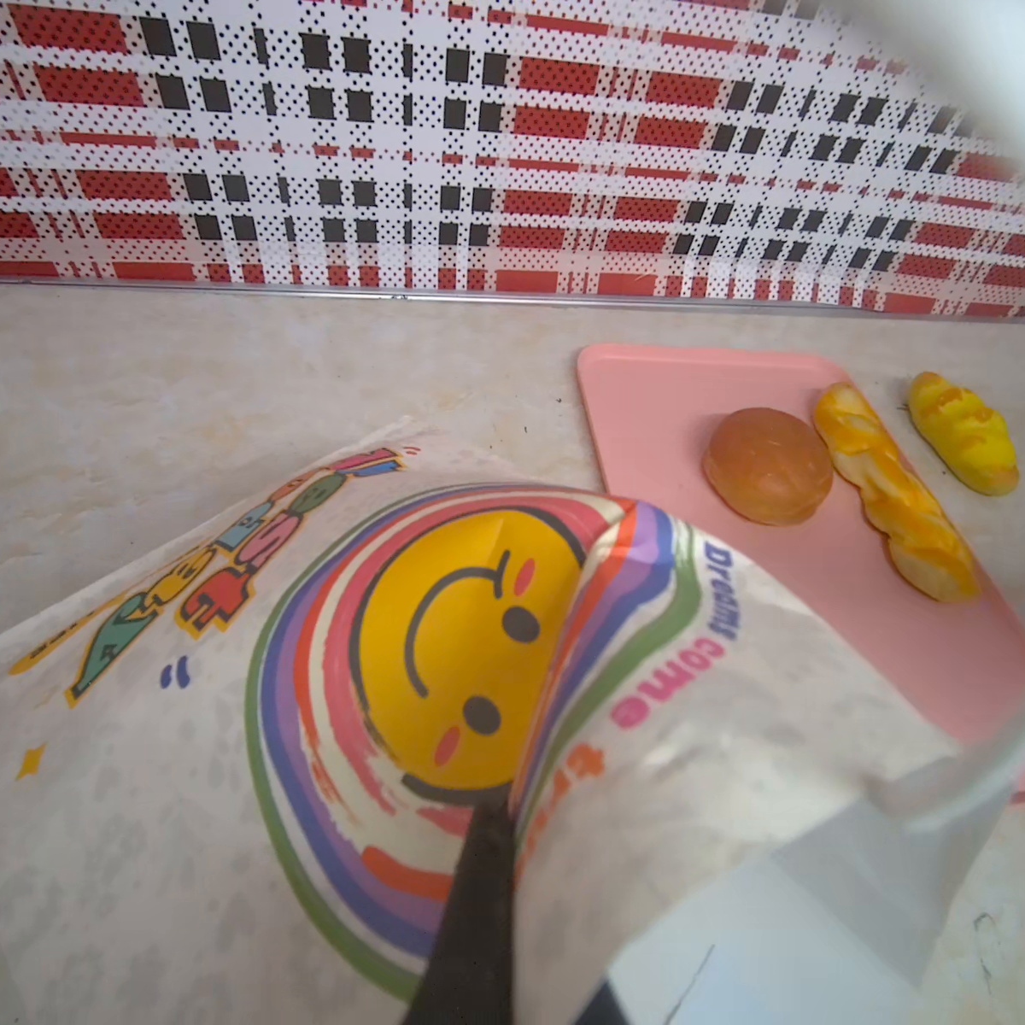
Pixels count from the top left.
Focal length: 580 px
Image-space vertical direction needed to move the pink tray at 963,659 onto the round brown bun: up or down?
Answer:
up
Is the yellow loaf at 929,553 narrow enough for a 2.8 cm grip? Return a boolean.
Answer:
false
Going by the photo, to move the round brown bun to where the yellow loaf is, would you go right or left?
Answer:
right
Would the pink tray at 963,659 need to be nudged right or left to be horizontally centred in the image?
Answer:
left
